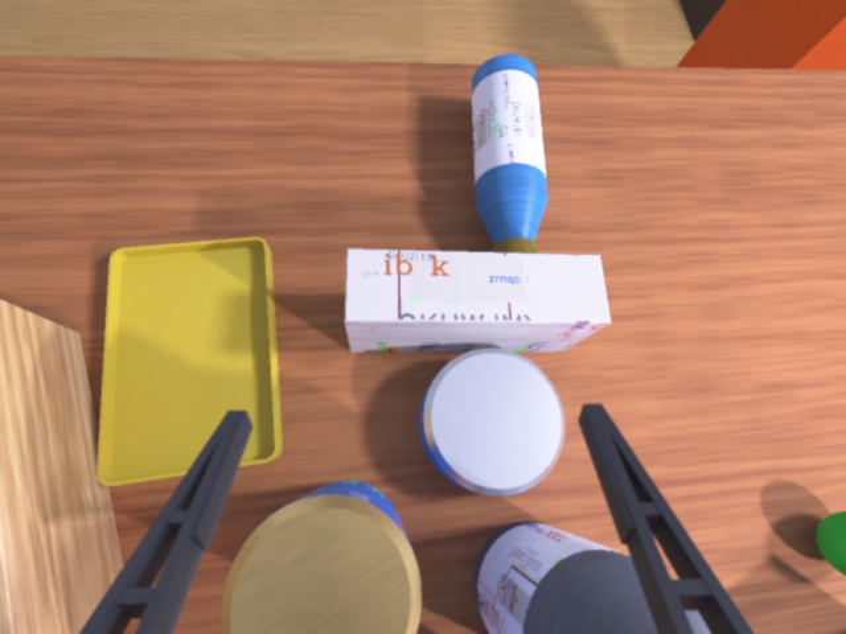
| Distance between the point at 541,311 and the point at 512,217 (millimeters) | 81 |
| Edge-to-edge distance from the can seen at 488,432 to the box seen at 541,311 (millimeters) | 5 |
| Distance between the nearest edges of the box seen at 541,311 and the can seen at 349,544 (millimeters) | 80 |
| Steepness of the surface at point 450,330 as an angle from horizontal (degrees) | 90 |
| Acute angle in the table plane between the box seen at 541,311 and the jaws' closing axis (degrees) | 0 |
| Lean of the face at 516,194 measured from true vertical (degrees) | 67 |
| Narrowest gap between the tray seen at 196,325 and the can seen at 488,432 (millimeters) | 85 |
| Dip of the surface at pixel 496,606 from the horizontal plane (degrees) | 90 |
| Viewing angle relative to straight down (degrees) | 19 |
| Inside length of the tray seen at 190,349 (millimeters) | 143 |
